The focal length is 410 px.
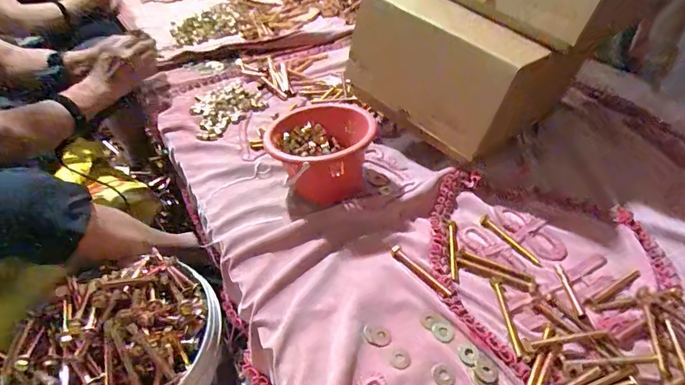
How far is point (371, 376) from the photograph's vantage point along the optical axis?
0.474m

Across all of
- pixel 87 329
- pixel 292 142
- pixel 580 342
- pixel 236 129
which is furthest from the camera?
pixel 236 129

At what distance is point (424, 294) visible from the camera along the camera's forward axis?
0.549 meters

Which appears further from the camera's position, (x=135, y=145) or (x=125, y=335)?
(x=135, y=145)

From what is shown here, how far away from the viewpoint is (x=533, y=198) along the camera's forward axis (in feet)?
2.315

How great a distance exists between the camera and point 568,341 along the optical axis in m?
0.490

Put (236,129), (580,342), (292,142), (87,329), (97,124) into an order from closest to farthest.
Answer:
(580,342), (87,329), (292,142), (236,129), (97,124)

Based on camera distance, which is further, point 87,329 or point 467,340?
point 87,329

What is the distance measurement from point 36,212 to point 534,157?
0.807 meters

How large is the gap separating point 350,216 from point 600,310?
35.9cm

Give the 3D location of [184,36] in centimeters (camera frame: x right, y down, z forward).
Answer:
(-44.9, -44.2, 115.9)

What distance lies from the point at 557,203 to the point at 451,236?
0.749 ft

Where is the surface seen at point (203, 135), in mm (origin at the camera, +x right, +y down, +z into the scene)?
(-281, -116, 823)

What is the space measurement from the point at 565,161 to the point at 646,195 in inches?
5.32

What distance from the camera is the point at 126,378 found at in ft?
1.925

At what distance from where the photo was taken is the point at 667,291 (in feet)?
1.783

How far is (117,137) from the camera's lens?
1.447 metres

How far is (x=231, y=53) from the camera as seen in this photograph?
1.066m

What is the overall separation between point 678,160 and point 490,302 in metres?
0.425

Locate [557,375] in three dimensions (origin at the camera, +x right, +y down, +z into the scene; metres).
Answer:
(0.244, 0.208, 0.464)

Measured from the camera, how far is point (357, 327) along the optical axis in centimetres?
52.1

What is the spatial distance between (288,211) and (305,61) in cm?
54.6

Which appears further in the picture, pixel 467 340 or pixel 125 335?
pixel 125 335
